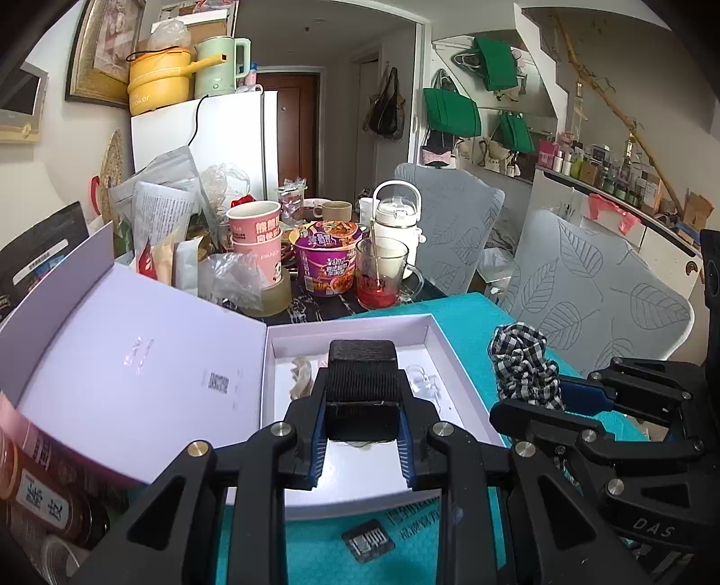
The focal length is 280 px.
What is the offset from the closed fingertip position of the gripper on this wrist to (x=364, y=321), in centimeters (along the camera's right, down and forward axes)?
(0.8, -1.4, 21.0)

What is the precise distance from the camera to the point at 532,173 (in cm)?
188.5

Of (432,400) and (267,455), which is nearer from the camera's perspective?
(267,455)

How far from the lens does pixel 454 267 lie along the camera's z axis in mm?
703

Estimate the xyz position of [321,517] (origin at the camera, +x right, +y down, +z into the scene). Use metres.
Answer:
(-0.032, 0.186, 0.187)

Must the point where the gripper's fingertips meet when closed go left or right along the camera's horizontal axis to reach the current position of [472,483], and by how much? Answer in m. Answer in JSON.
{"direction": "right", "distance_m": 0.027}

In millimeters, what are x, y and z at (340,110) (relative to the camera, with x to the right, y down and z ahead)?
(-207, -2205, 2582)

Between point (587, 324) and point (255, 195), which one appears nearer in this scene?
point (587, 324)

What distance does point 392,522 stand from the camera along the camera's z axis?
18.9 centimetres

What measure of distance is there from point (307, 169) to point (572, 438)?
3889mm

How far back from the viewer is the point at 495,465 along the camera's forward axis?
0.196 feet

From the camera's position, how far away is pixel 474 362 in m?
0.352

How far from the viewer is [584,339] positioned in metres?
0.395

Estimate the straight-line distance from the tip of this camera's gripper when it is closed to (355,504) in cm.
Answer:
12.5

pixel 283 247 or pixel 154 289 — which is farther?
pixel 283 247

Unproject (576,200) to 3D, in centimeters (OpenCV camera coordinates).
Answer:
(113.4, -54.0, 102.8)

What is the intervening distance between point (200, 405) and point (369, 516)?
0.175 metres

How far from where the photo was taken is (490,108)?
1.592 m

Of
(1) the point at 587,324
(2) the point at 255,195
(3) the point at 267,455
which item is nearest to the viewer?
(3) the point at 267,455

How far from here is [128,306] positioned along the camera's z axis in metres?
0.203

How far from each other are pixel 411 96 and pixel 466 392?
1892 millimetres

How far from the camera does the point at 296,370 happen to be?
1.028ft

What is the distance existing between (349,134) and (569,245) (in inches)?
110.87

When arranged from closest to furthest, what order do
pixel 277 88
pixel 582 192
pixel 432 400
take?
1. pixel 432 400
2. pixel 582 192
3. pixel 277 88

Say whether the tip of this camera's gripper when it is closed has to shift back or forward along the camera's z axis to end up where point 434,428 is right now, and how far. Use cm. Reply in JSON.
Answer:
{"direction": "back", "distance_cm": 5.6}

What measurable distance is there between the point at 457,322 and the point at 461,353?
0.203 feet

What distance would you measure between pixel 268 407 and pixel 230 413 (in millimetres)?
58
